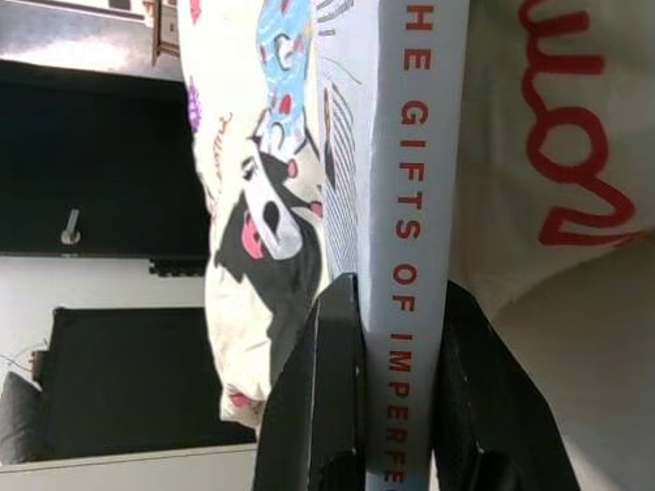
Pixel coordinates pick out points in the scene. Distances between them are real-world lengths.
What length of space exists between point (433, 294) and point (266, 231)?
296mm

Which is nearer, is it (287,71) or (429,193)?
(429,193)

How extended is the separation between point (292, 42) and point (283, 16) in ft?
0.121

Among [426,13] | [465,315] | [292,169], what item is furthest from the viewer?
[292,169]

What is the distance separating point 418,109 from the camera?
63 mm

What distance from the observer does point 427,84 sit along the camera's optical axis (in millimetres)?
62

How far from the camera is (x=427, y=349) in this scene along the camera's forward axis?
0.247ft

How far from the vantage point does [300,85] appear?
0.279 m

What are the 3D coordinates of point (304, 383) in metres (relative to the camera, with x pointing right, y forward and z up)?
(-0.003, 0.072, -0.018)

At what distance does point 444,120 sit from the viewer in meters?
0.064

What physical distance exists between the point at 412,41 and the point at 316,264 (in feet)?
0.855

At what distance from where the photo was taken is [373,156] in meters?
0.066

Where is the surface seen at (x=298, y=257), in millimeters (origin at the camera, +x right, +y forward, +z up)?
(-18, 341, -8)

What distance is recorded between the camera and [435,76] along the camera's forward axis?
0.062m

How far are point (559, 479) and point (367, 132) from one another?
47mm

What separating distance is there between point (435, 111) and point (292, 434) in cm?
4.3

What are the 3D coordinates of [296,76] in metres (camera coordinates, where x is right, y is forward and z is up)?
(-0.016, 0.289, 0.092)

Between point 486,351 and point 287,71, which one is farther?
point 287,71

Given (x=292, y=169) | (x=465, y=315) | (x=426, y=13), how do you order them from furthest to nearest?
(x=292, y=169) > (x=465, y=315) > (x=426, y=13)

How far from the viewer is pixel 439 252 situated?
0.069 meters

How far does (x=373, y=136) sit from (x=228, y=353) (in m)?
0.483

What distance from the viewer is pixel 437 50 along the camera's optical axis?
0.200ft

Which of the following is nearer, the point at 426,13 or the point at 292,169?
the point at 426,13
